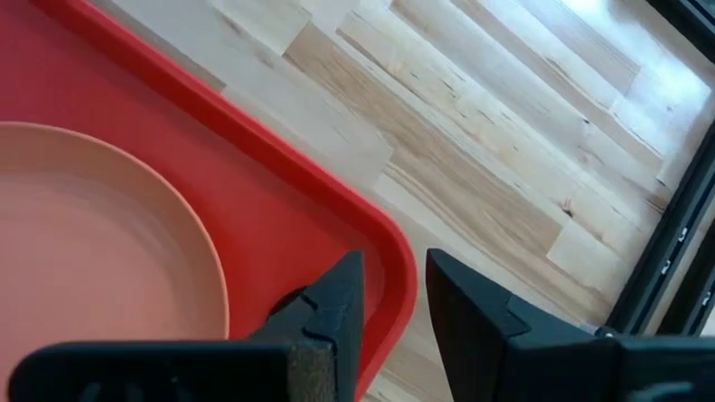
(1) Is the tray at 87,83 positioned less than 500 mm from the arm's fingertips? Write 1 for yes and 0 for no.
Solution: 1
